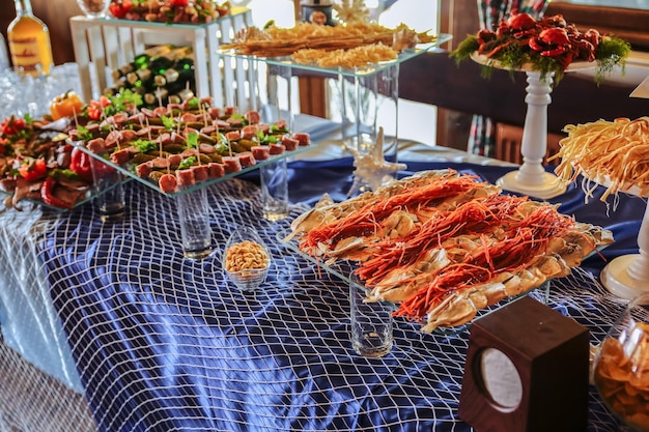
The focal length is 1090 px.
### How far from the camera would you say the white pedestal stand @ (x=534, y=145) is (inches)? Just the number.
88.6

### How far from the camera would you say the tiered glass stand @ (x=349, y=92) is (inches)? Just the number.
99.0

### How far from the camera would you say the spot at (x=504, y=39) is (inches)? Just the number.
85.0

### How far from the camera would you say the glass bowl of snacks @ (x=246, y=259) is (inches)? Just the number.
77.1

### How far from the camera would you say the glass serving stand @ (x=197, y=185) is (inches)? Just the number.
78.5

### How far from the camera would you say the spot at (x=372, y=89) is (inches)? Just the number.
94.3

